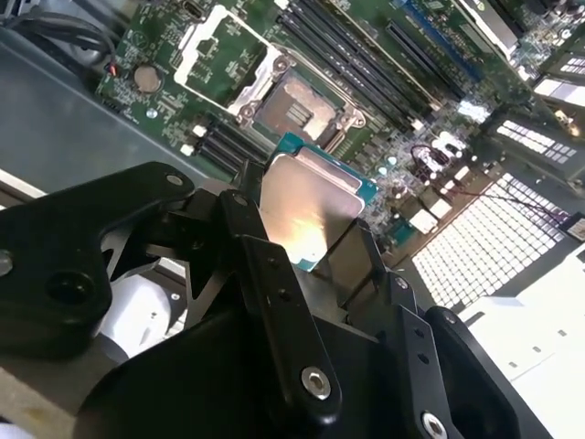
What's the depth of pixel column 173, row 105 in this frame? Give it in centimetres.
30.3
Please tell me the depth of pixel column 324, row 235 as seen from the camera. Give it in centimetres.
15.3
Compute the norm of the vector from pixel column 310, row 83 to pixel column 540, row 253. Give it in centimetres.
20.9
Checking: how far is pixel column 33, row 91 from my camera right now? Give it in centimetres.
28.7
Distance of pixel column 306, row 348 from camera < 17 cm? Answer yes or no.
Yes.
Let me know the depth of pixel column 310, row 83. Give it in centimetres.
29.6
